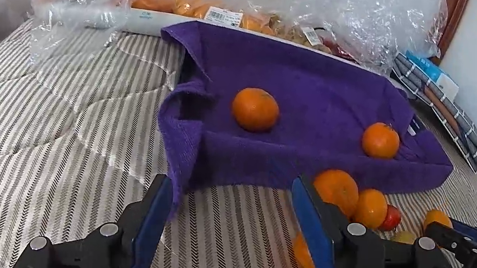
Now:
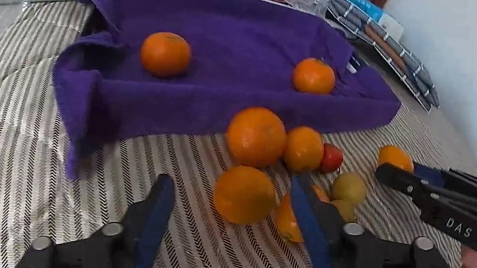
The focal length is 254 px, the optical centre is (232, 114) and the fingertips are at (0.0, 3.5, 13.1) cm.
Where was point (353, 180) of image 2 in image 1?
[406, 238]
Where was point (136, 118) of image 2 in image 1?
[227, 168]
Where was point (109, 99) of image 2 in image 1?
[211, 150]
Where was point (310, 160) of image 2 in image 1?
[374, 219]
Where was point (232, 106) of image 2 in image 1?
[316, 167]
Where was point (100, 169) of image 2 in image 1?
[193, 212]
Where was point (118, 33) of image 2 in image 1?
[208, 81]
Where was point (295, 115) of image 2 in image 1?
[365, 178]
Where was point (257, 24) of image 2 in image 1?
[332, 84]
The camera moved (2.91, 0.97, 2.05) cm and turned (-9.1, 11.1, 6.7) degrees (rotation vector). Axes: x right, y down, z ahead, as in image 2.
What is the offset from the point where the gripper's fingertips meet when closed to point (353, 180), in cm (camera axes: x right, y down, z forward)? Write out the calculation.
In image 1: (406, 238)
Lens distortion: too large to triangulate
Depth by eye ≈ 16.3 cm
Right of the camera ≈ 8.7 cm
Down from the camera ≈ 4.8 cm
Offset = (right, down, depth) − fingertips = (8.7, 4.8, 16.3) − (0.0, 3.5, 13.1) = (8.7, 1.3, 3.2) cm
Would the fingertips close on that exact spot? no
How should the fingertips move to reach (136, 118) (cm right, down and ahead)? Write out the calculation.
In image 1: (227, 168)
Lens distortion: too large to triangulate
Depth by eye ≈ 14.9 cm
Right of the camera ≈ -5.9 cm
Down from the camera ≈ 0.2 cm
Offset = (right, down, depth) − fingertips = (-5.9, 0.2, 14.9) − (0.0, 3.5, 13.1) = (-5.9, -3.3, 1.8) cm
Would the fingertips close on that exact spot? no
